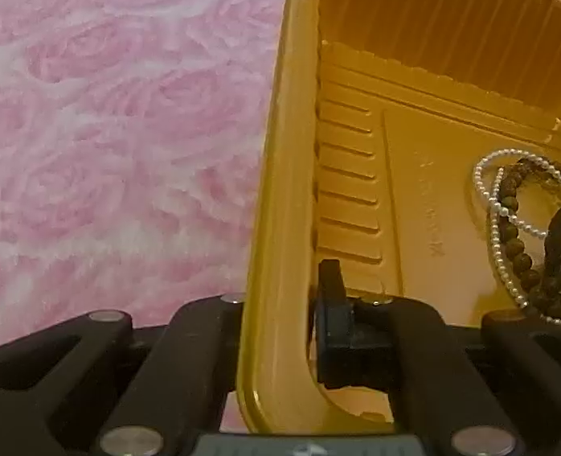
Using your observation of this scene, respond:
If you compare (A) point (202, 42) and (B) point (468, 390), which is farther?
(A) point (202, 42)

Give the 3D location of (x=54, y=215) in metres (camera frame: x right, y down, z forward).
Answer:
(-0.132, -0.004, 0.334)

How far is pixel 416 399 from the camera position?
2.93 inches

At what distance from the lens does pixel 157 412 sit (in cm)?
7.1

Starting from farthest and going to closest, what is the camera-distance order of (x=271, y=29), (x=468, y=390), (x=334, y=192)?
(x=271, y=29), (x=334, y=192), (x=468, y=390)

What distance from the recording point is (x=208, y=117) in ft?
1.207

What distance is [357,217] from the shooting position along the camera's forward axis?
0.753ft

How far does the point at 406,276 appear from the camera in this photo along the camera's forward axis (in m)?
0.220

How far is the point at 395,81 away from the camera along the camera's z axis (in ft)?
0.987

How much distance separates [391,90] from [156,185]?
14.1 cm

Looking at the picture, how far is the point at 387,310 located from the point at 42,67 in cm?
42.4

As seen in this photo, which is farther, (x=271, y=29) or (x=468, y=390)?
(x=271, y=29)

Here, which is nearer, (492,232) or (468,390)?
(468,390)

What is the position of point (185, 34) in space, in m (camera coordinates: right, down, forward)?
(-0.074, -0.145, 0.436)

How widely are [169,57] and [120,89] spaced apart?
0.045 m

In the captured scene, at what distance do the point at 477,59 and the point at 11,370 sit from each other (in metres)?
0.295

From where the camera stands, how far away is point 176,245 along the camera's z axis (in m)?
0.306

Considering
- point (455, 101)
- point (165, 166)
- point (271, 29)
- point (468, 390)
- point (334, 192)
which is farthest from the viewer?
point (271, 29)

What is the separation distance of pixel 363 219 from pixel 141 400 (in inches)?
6.53

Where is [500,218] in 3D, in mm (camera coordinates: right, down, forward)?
(95, -2, 248)

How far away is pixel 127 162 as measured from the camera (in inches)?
13.88

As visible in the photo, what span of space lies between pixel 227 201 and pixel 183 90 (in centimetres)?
11.1

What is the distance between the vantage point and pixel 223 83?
0.388 m
